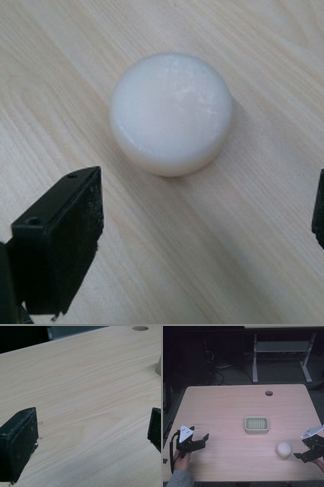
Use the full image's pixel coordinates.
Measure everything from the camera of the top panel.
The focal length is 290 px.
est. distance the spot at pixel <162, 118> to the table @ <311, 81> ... 11.0 cm
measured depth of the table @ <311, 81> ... 18.7 cm
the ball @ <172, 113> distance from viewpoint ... 14.8 cm
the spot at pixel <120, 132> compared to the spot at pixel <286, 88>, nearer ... the spot at pixel <120, 132>
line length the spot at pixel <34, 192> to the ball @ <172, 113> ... 9.6 cm
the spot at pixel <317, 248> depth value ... 16.3 cm
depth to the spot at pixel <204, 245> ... 16.7 cm
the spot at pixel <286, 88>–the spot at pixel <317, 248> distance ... 10.1 cm
